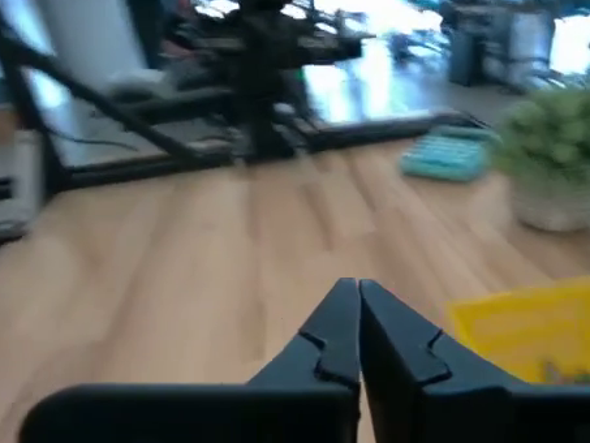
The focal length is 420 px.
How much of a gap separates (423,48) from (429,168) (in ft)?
13.307

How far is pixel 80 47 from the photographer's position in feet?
13.622

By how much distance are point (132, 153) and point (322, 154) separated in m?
0.356

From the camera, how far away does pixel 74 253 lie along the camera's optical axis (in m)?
0.523

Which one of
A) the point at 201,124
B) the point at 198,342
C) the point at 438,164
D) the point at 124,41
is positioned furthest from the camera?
the point at 124,41

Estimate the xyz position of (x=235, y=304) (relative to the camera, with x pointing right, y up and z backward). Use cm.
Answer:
(-5.3, -7.5, -38.7)

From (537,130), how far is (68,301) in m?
0.478

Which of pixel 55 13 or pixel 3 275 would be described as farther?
pixel 55 13

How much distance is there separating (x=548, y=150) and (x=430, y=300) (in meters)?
0.175

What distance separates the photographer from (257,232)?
19.97 inches

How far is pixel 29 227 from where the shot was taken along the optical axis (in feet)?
2.007

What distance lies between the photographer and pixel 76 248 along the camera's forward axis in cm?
53.3

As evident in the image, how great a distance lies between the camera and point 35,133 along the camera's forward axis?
68.0 cm

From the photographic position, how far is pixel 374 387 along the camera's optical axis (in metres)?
0.085

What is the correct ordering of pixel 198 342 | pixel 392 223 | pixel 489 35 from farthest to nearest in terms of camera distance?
pixel 489 35 → pixel 392 223 → pixel 198 342

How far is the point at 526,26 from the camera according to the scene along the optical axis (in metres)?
3.555

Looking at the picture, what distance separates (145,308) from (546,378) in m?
0.331

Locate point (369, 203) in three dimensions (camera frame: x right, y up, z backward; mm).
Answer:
(94, 22, -533)

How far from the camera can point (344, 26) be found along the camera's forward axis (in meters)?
0.549

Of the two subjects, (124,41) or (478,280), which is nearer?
(478,280)

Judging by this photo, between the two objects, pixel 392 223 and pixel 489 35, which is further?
pixel 489 35

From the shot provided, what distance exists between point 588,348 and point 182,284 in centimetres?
34.5

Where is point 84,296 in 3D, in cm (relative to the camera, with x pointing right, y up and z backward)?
(-20.8, -7.4, -43.4)
